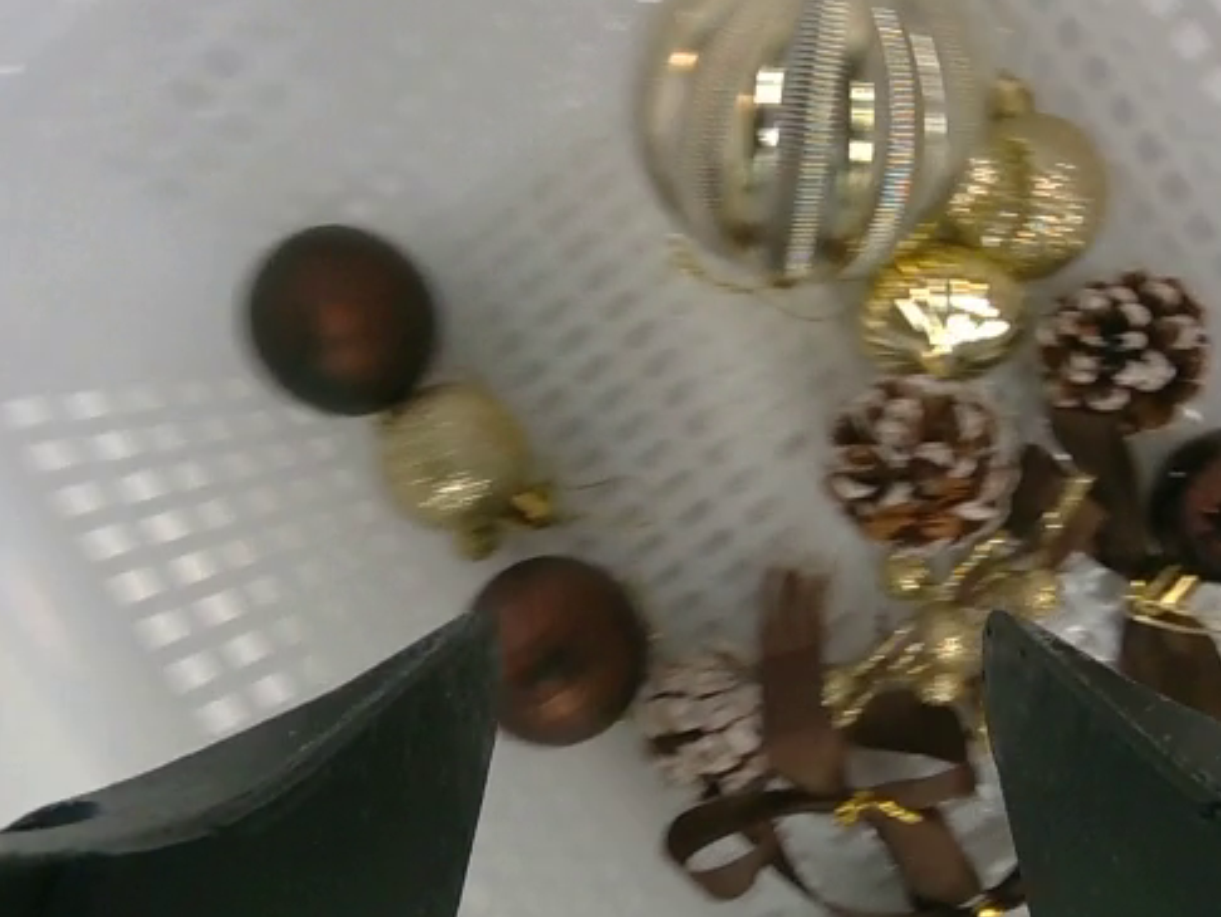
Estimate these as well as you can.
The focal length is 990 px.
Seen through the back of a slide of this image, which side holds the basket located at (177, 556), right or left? right
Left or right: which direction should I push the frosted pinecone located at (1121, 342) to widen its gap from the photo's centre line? right
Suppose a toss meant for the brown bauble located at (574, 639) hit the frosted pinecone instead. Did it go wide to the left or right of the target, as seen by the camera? right
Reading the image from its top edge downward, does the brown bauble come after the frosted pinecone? yes
